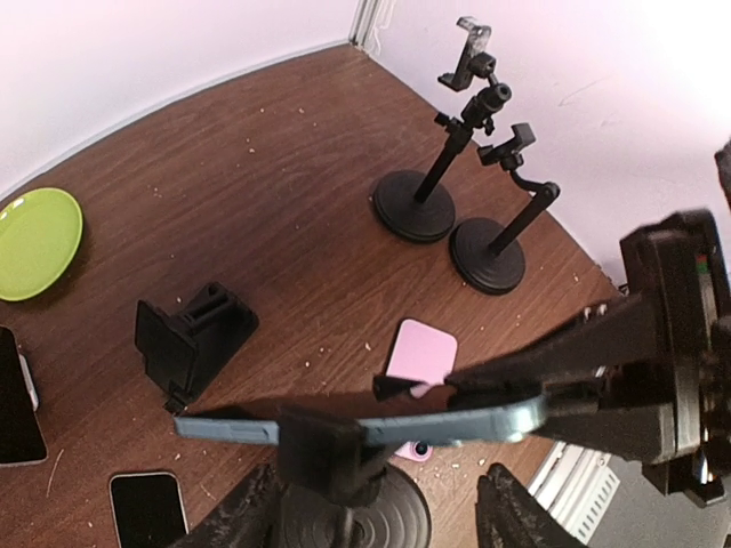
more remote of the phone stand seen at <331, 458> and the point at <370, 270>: The point at <370, 270>.
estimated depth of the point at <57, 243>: 34.0 cm.
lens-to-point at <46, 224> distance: 34.3 cm.
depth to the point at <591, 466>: 40.7 cm.
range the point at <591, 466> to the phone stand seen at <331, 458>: 46.1 cm.
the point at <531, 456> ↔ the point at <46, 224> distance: 64.5 cm.
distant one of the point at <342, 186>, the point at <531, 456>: The point at <342, 186>.
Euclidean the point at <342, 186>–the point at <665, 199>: 50.1 cm.
